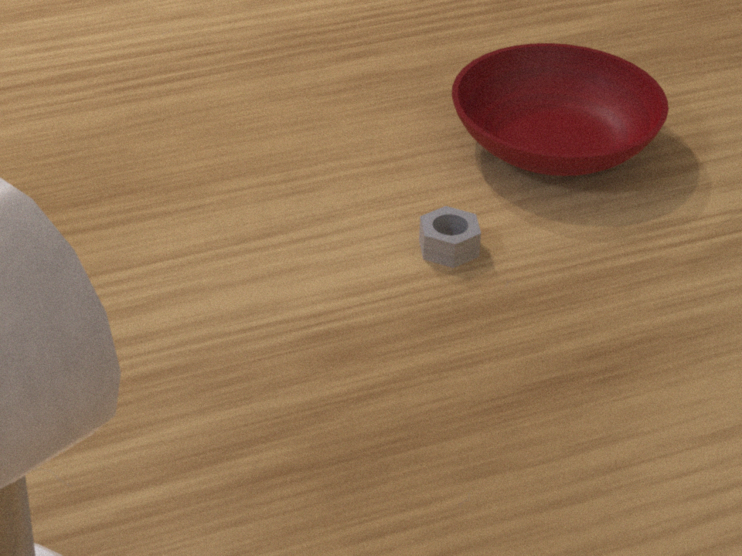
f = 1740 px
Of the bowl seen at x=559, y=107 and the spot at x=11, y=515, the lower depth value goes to the spot at x=11, y=515.
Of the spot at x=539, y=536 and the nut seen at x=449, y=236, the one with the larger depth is the nut seen at x=449, y=236.
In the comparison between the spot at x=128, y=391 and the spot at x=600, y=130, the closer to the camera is the spot at x=128, y=391.
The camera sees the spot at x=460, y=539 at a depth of 649 mm.
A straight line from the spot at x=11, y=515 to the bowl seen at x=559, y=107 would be 458 mm long.
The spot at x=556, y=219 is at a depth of 814 mm.
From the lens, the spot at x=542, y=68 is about 889 mm away.
